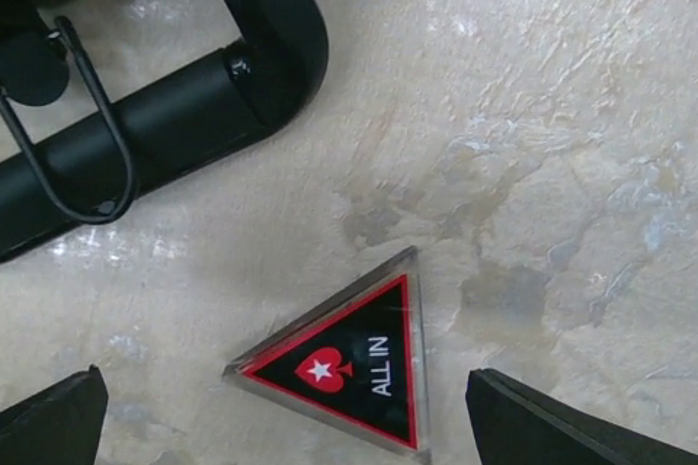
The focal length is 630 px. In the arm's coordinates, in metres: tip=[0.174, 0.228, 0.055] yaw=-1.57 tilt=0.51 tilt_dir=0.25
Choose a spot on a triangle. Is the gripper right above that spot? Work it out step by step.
Triangle: at (338, 366)
Where the gripper would land: (306, 309)
Error right in the picture ≈ 0.010 m
Error up in the picture ≈ -0.017 m
Picture right, in the arm's axes = (cos(yaw), sin(yaw)) = (cos(-1.57), sin(-1.57)) = (0.001, -1.000)
Picture up, in the arm's axes = (-sin(yaw), cos(yaw)) = (1.000, 0.001)
Move = error right * picture right + error up * picture up = 0.010 * (0.001, -1.000) + (-0.017) * (1.000, 0.001) = (-0.017, -0.010) m
New position = tip + move = (0.174, 0.228) + (-0.017, -0.010) = (0.157, 0.218) m
Distance to move = sqrt((-0.017)^2 + (-0.010)^2) = 0.01972 m
Lined up (within 0.02 m)? 0.01972 < 0.02, so yes
